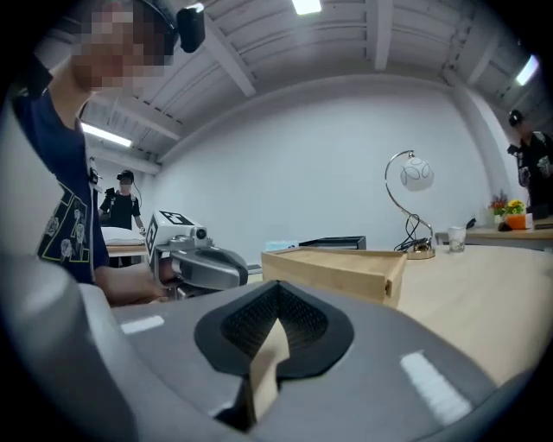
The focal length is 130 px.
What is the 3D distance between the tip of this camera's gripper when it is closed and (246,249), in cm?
133.5

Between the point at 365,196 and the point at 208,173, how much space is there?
189.2cm

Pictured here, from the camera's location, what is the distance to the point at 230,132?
5.138ft

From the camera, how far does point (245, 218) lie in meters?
1.39

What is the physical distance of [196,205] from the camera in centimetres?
170.0

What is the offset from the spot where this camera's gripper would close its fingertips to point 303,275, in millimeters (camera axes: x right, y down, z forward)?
(41, 22, 56)

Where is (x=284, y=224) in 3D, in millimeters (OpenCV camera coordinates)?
(65, 48, 1232)

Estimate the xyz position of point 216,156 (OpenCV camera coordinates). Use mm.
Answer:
(-853, -866, 1613)

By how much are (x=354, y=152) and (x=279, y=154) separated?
2.456 ft

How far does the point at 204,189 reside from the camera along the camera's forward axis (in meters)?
1.66

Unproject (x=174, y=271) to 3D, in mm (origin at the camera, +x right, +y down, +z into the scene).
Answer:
(-138, 71, 142)

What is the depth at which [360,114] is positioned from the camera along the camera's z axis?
1.02 meters

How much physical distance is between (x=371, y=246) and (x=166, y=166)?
354.5 cm

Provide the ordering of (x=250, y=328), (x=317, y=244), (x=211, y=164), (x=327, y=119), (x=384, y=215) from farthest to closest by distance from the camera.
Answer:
1. (x=211, y=164)
2. (x=327, y=119)
3. (x=384, y=215)
4. (x=317, y=244)
5. (x=250, y=328)

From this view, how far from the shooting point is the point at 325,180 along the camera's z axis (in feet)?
3.68

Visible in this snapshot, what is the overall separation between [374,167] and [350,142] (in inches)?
13.22

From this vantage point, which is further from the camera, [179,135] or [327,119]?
[179,135]

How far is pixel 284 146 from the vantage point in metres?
1.28

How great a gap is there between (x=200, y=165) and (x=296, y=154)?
1.46m

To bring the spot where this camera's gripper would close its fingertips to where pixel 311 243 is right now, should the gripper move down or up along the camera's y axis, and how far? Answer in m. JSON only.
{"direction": "down", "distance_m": 0.050}

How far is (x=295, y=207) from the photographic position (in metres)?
1.20

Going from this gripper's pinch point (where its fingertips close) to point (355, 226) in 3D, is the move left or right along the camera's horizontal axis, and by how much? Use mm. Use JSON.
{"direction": "right", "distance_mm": 668}

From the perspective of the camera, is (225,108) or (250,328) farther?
(225,108)

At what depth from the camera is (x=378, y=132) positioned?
3.139 ft

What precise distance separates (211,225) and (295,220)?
1.10 m

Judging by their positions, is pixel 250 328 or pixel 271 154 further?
pixel 271 154

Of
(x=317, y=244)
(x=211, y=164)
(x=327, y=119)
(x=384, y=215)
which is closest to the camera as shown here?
(x=317, y=244)
